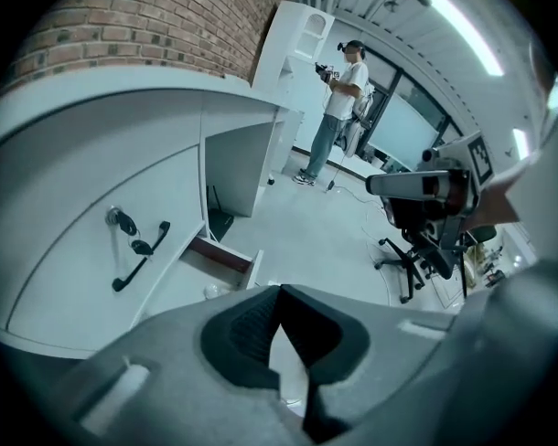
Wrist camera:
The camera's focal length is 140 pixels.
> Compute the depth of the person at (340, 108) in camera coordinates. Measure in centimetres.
103.0 centimetres
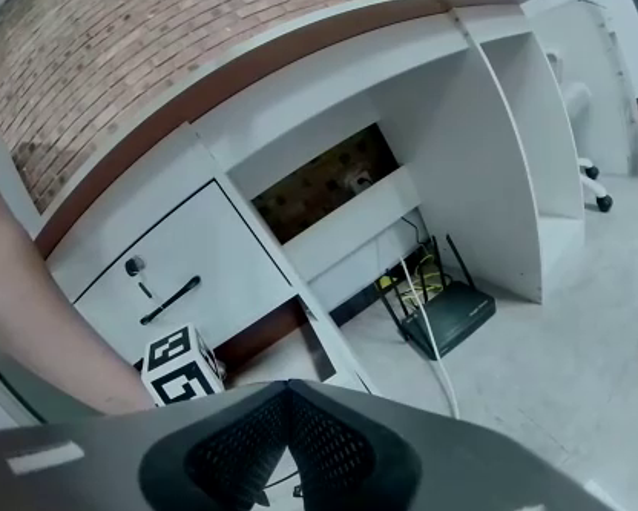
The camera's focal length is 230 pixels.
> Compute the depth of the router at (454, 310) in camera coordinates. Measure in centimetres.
64.9 centimetres
